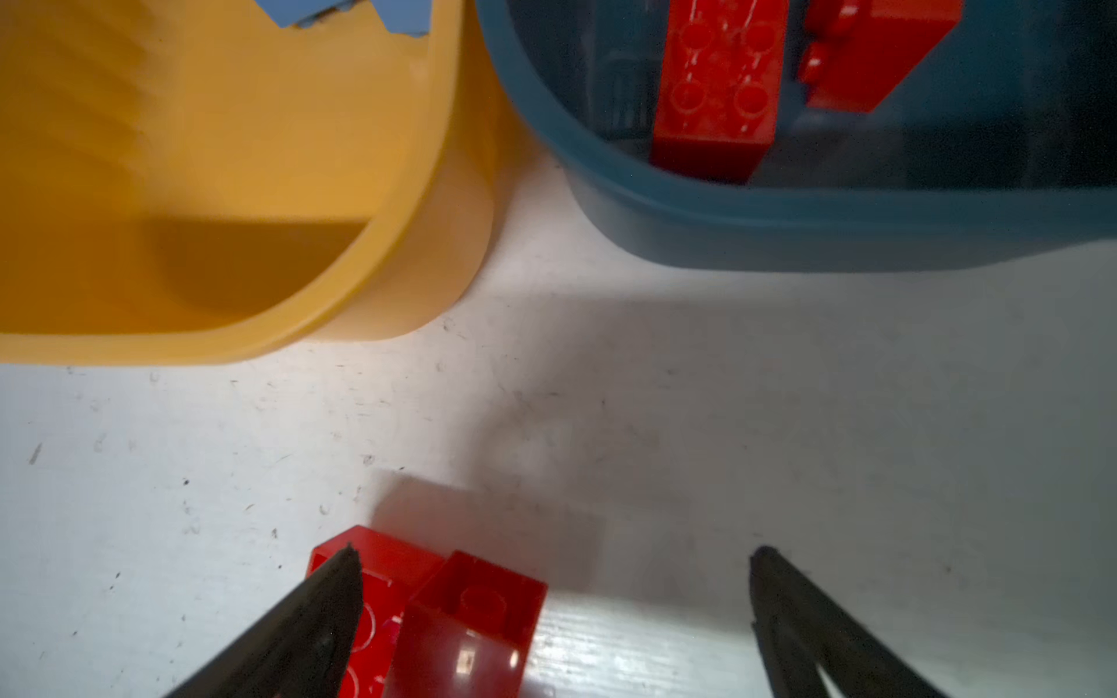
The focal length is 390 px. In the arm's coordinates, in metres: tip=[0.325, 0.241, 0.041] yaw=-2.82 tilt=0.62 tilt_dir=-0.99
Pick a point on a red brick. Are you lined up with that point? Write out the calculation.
Red brick: at (477, 610)
Spot straight below the gripper: (569, 529)
Offset right in the image ≈ -0.020 m
Offset up in the image ≈ -0.012 m
Image right, in the arm's axes = (cos(yaw), sin(yaw)) = (cos(-2.82), sin(-2.82)) = (-0.949, -0.316)
Image up, in the arm's axes = (-sin(yaw), cos(yaw)) = (0.316, -0.949)
Move = offset right · image right + offset up · image up = -0.020 · (-0.949, -0.316) + (-0.012) · (0.316, -0.949) = (0.015, 0.018) m
New position = tip + move = (0.325, 0.241) + (0.015, 0.018) = (0.340, 0.259) m
Distance to move = √(0.015² + 0.018²) = 0.023 m
Lined up (within 0.02 m)? 0.023 ≥ 0.02, so no
